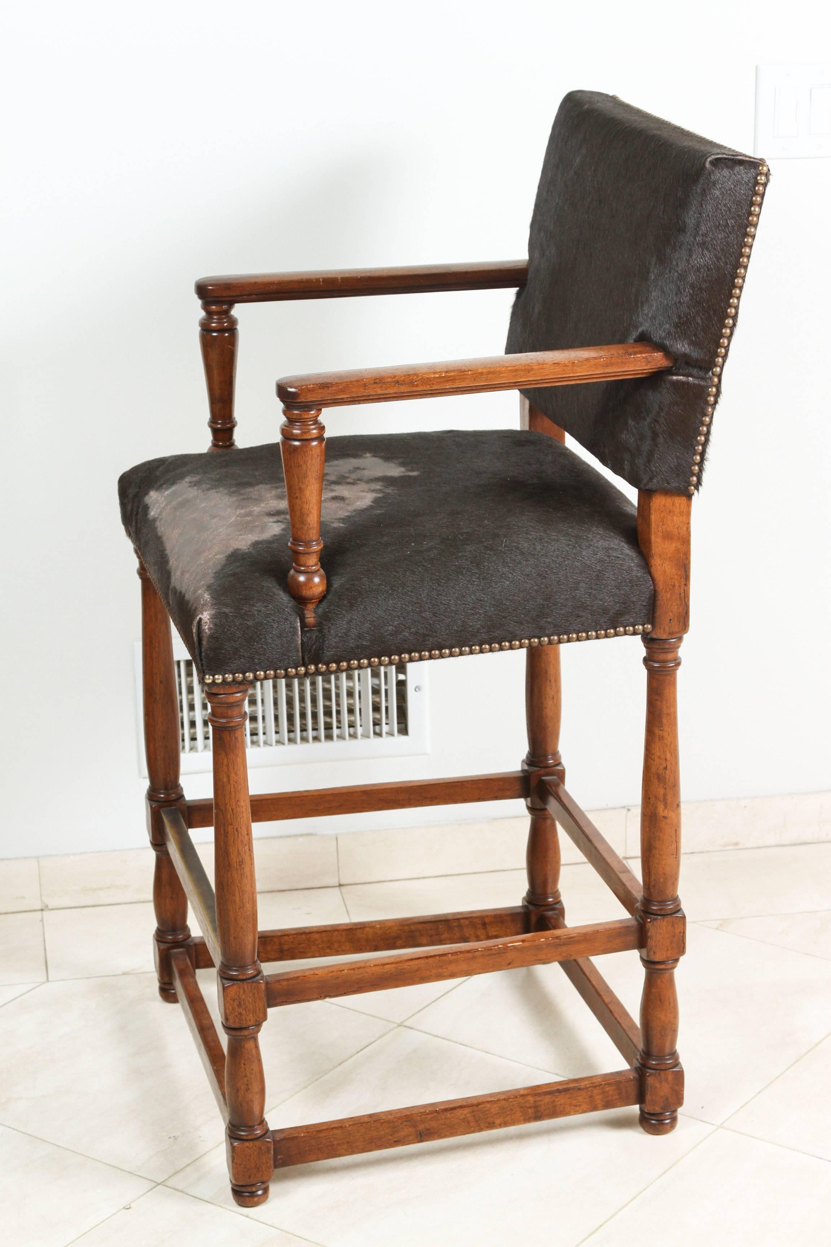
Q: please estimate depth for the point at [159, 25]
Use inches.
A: Close to 116.1 in.
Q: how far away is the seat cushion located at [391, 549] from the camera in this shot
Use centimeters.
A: It's 242.8 cm away.
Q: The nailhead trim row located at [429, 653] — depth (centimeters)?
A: About 243.2 cm from the camera.
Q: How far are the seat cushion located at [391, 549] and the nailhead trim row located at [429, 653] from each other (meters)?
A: Approximately 0.124 m.
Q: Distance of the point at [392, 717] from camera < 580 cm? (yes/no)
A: Yes
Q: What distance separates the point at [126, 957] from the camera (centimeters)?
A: Depth: 314.6 cm.
